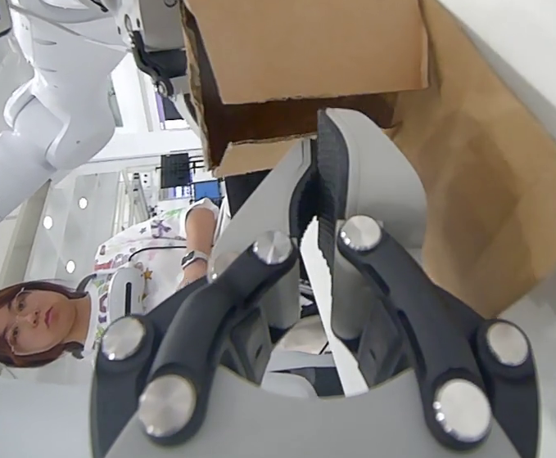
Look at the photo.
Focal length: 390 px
depth reading for the surface at [552, 216]: 0.082 meters
z offset the surface at [246, 175] from the surface at [104, 108]: 0.257 meters
depth order the surface at [211, 347] vs the surface at [159, 43] - farther: the surface at [159, 43]
closer one (the surface at [314, 339], the surface at [227, 356]): the surface at [227, 356]
